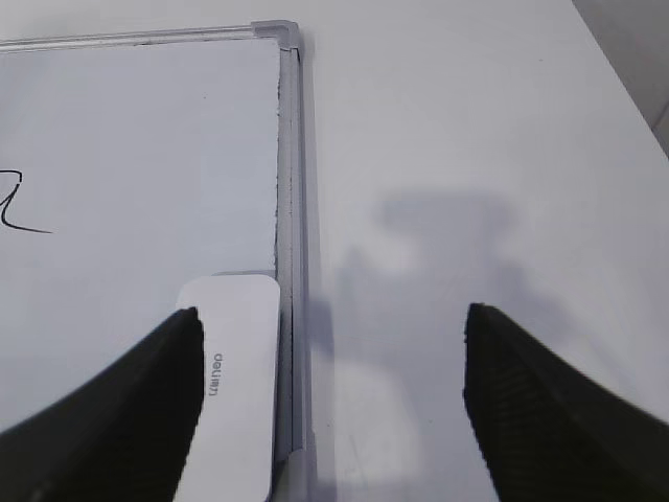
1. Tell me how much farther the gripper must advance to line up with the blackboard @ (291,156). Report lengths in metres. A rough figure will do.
0.30 m along the approach axis.
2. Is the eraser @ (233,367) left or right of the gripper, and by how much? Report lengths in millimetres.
49 mm left or so.
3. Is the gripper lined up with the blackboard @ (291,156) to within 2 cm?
No
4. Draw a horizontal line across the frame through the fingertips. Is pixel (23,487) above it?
No.
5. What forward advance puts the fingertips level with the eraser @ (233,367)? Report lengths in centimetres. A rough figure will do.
12 cm ahead.
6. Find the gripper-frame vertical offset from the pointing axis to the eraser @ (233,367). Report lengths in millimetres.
It's 101 mm down.
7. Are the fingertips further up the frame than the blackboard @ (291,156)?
No.
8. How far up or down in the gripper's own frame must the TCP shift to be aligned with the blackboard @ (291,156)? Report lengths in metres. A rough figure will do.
Move 0.04 m down.
